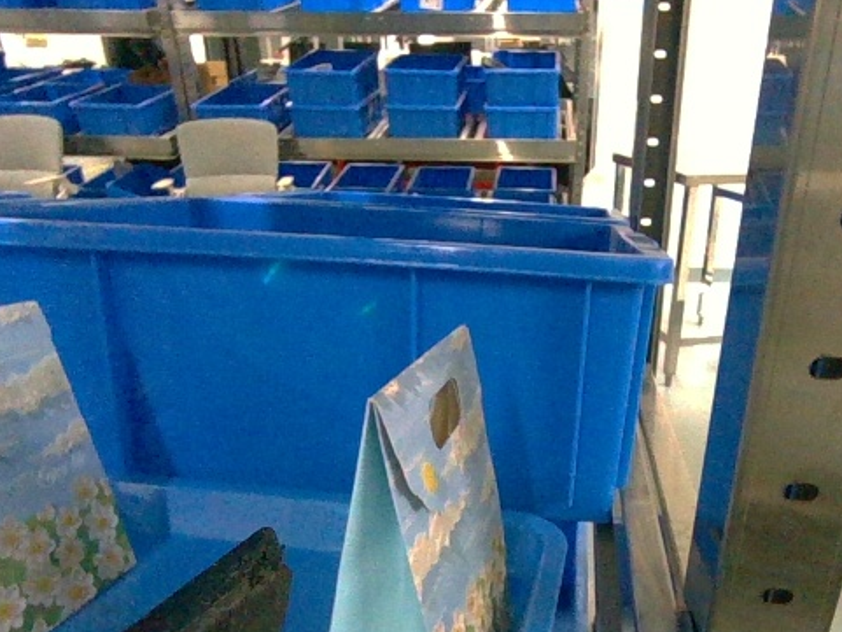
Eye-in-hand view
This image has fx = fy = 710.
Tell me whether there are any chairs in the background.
Yes, there are chairs in the background.

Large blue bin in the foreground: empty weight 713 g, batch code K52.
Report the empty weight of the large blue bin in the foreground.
The large blue bin has an empty weight of 713 g.

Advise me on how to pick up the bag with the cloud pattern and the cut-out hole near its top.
Grip it gently near the folded top so that the thin sides don't get crushed or torn.

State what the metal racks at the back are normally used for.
Storing and organizing items

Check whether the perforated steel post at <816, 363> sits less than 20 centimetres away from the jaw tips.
Yes

